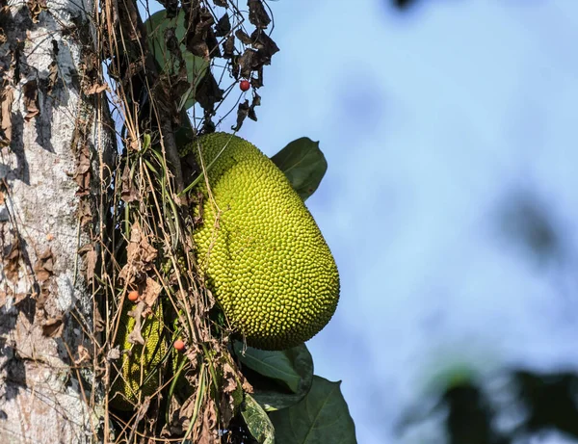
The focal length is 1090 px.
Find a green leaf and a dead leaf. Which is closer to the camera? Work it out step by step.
Green leaf: at (166, 55), depth ~ 210.5 cm
Dead leaf: at (138, 257), depth ~ 184.2 cm
Comparison: 184.2 < 210.5
Answer: dead leaf
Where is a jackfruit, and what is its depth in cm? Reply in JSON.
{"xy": [262, 247], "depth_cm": 199.6}
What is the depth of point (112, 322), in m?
1.780
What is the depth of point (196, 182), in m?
1.977
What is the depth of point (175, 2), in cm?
206.9
